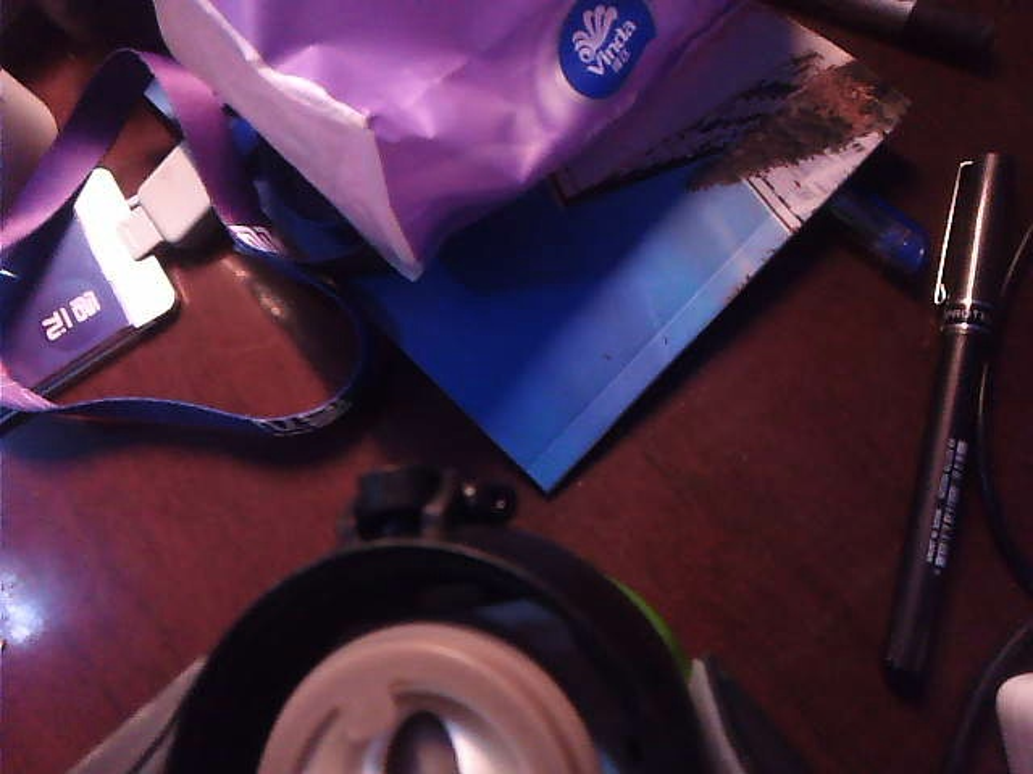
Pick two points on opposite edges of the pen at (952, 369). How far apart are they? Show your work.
True size ≈ 14.1 cm
Opposite edges: (894, 686), (993, 153)
Size in the image = √((993 - 894)² + (686 - 153)²) = 542 px
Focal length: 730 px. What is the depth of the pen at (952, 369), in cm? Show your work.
Distance = focal length · true size / size in the image = 730 · 14.1 / 542 = 19.0 cm
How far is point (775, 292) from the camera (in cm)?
20.5
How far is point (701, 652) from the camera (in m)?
0.183
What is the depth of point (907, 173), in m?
0.207
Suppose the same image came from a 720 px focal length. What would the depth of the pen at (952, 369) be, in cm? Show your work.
Distance = focal length · true size / size in the image = 720 · 14.1 / 542 = 18.7 cm
